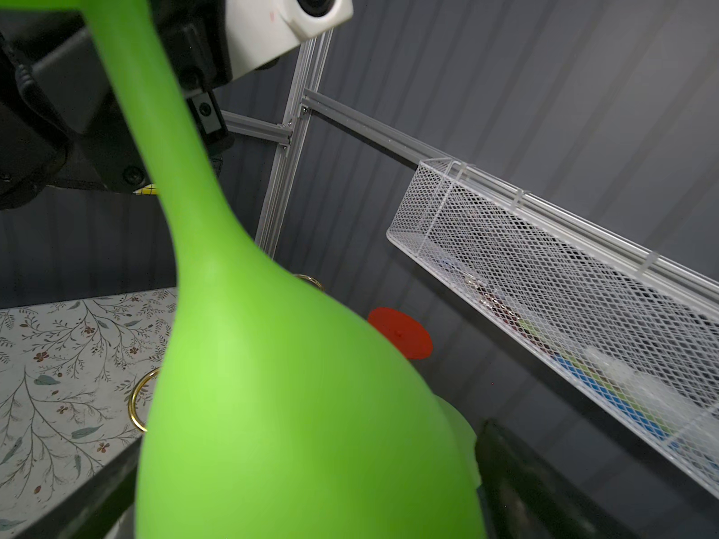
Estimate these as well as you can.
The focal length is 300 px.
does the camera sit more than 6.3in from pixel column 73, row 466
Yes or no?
yes
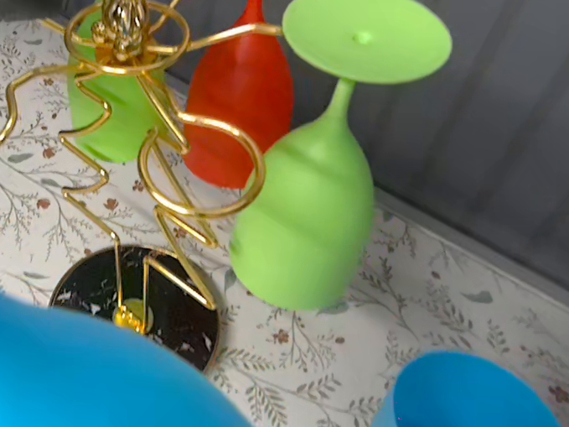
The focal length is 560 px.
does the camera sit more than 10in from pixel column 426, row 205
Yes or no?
yes
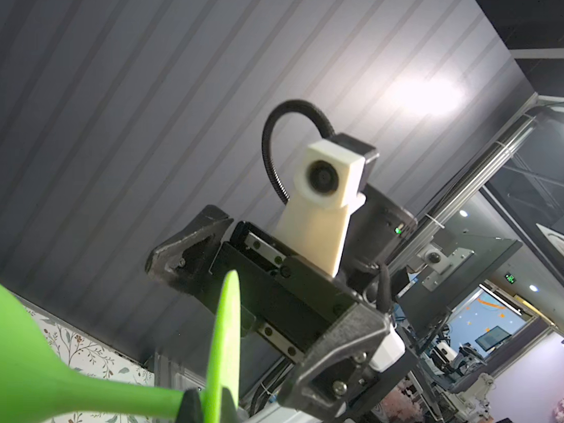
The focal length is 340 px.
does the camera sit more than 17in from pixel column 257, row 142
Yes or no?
yes
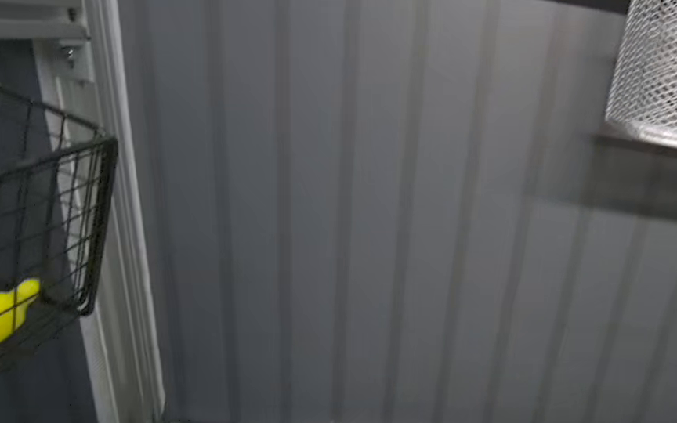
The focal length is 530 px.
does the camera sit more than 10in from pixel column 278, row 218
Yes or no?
yes
